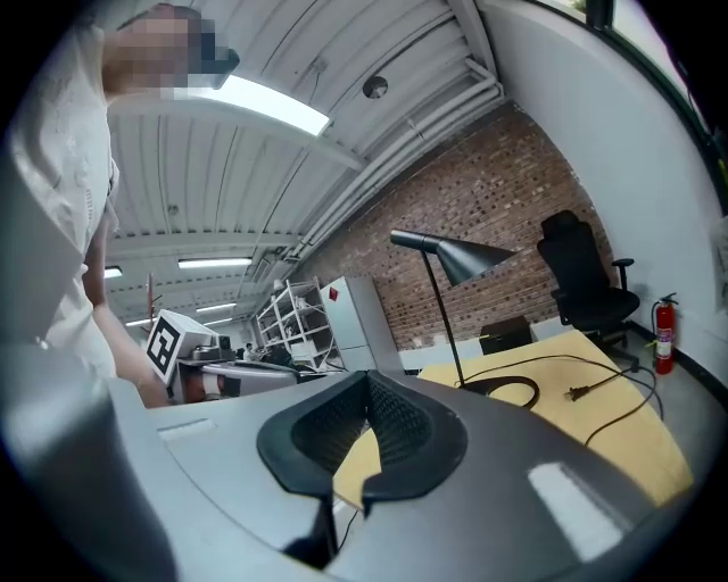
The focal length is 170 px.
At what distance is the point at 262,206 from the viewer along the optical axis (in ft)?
7.05

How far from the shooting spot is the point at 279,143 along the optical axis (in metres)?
1.36

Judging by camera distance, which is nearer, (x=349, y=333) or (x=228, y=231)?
(x=349, y=333)

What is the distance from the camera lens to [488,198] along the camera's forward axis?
1390 mm

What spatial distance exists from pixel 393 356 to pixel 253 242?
9.348 feet

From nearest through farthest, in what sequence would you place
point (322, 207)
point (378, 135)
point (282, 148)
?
point (282, 148), point (378, 135), point (322, 207)

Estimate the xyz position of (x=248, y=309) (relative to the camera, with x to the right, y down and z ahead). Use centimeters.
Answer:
(-417.5, 78.2, 537.8)

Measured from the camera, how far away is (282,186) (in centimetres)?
192.9

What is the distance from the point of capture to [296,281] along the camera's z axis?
4.08m

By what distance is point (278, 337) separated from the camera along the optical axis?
420.8cm

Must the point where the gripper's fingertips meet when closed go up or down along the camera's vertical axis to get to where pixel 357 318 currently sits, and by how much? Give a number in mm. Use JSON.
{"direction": "down", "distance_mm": 305}

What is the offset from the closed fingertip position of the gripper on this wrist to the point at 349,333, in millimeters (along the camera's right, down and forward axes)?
(-197, 507, 1942)

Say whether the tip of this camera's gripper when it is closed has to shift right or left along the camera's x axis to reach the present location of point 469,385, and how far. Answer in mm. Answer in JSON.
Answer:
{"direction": "right", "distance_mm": 295}

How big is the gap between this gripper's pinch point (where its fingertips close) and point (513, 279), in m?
1.89

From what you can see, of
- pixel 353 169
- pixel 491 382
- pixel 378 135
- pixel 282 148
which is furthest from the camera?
pixel 353 169

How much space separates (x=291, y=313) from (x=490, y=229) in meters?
3.14

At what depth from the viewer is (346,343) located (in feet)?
6.91

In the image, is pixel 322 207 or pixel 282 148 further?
pixel 322 207

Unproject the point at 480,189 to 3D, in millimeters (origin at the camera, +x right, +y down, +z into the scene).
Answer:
(1160, -1003, 1422)

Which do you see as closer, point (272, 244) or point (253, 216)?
point (253, 216)

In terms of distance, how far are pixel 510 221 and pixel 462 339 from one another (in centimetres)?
133.3

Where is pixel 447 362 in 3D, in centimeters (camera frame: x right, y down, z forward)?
(98.5, 90.5, 188.6)

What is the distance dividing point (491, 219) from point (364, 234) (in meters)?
1.67

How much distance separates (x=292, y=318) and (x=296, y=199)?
8.083 feet

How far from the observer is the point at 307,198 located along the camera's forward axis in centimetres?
239.4

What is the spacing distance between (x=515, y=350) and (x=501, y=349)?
0.92m

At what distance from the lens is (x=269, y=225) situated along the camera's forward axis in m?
2.65
